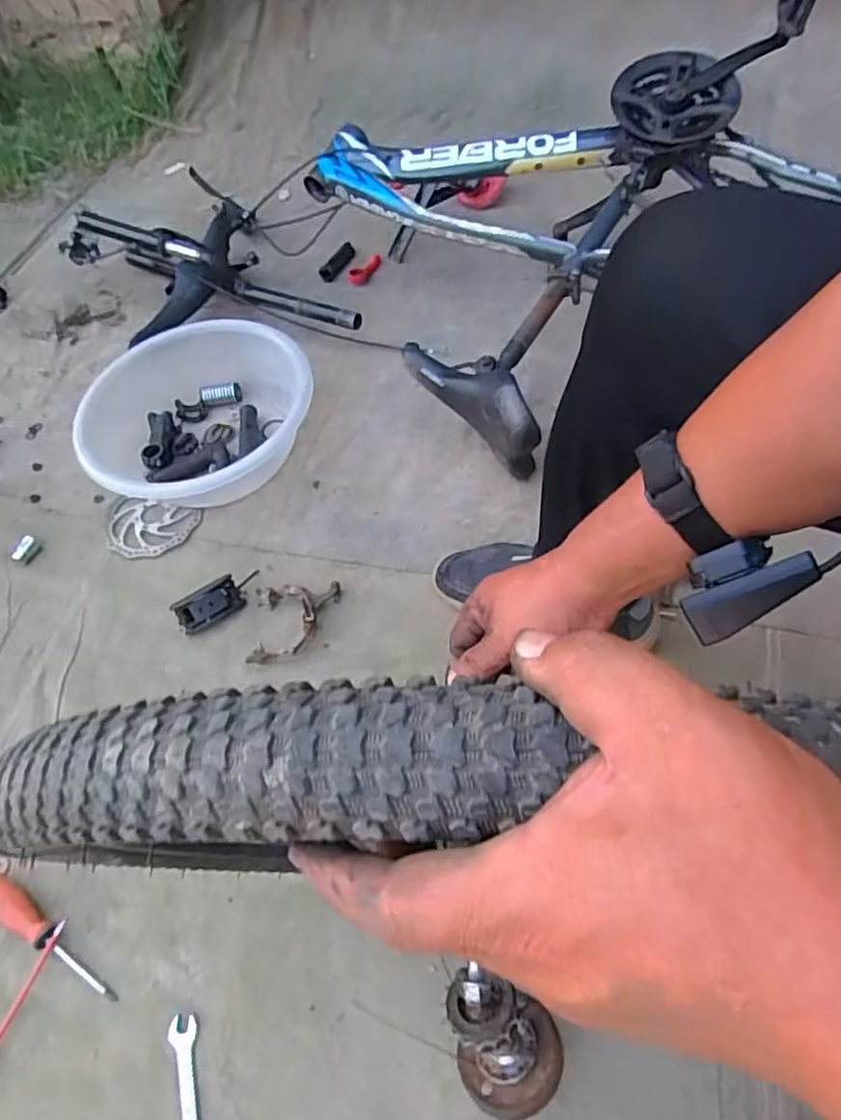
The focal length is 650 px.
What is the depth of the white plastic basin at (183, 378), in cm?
96.7
